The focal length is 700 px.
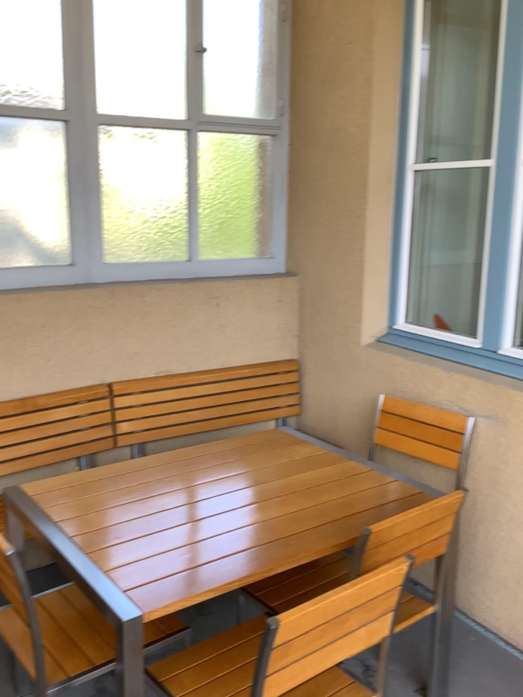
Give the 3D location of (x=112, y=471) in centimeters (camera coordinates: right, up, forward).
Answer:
(-52, -43, 244)

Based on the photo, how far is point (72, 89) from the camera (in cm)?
313

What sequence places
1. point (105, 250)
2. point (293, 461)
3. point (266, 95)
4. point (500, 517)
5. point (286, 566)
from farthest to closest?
point (266, 95) → point (105, 250) → point (500, 517) → point (293, 461) → point (286, 566)

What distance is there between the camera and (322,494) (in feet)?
7.50

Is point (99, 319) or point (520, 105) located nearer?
point (520, 105)

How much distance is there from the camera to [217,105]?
349cm

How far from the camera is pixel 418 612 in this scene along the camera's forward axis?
2.16 m

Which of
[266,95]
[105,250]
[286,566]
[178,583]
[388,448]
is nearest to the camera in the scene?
[178,583]

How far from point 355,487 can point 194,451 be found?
25.3 inches

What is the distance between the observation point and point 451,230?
3.68 metres

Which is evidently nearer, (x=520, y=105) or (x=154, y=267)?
(x=520, y=105)

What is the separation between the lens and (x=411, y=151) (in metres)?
3.29

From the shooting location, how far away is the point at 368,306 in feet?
11.0

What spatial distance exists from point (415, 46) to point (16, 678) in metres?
3.03

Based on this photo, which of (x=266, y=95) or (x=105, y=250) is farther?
(x=266, y=95)

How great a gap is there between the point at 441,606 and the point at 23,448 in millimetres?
1792

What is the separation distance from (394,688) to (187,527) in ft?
3.54

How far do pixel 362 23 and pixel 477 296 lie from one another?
57.1 inches

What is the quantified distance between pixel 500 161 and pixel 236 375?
1635 millimetres

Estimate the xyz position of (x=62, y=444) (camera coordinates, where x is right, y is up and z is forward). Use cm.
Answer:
(-89, -43, 312)

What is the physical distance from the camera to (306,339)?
12.4 feet

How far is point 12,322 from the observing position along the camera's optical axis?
118 inches

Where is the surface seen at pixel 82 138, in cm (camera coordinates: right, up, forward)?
(-82, 96, 318)
